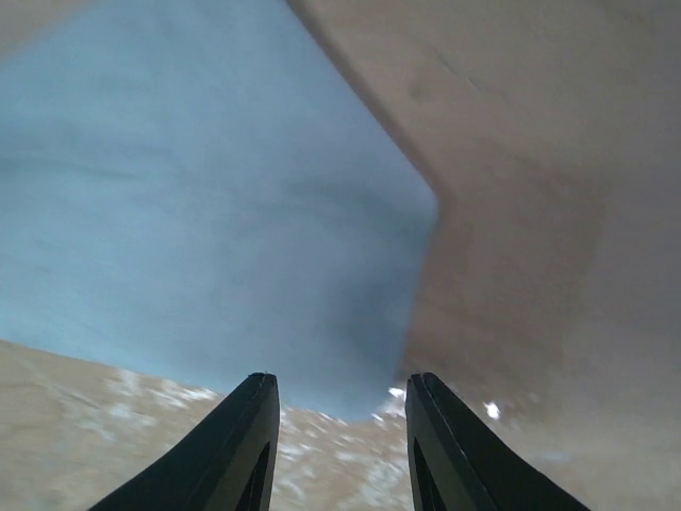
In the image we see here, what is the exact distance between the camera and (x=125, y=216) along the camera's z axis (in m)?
0.125

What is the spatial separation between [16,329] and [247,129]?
0.100m

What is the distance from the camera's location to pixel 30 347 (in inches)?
5.27

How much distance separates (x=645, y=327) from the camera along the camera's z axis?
11.7 centimetres

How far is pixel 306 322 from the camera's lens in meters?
0.125

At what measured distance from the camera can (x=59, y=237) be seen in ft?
0.420

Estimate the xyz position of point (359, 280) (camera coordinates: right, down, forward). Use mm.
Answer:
(5, 8, 122)

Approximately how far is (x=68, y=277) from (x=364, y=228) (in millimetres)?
94

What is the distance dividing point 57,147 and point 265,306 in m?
0.079

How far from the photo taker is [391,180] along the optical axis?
118 millimetres

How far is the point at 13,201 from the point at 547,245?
0.160m

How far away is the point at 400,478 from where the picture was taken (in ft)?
0.424

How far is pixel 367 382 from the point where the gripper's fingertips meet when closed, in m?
0.032

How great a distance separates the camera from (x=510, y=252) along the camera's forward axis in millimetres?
118

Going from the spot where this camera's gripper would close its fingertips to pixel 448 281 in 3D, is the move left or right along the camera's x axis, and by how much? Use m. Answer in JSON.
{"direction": "right", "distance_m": 0.030}

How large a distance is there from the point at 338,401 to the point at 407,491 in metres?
0.036

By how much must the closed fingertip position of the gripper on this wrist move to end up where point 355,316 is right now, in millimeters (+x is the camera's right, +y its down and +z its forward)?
(4, -15, 28)

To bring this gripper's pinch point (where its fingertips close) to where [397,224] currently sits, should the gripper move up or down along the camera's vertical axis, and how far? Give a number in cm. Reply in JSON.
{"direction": "up", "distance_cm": 4.2}

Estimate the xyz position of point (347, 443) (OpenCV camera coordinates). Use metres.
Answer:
(0.002, 0.059, 0.129)

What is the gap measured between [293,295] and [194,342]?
0.035m

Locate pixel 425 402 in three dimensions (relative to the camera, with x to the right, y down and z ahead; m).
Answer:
(0.017, 0.029, 0.081)

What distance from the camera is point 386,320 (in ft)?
0.404
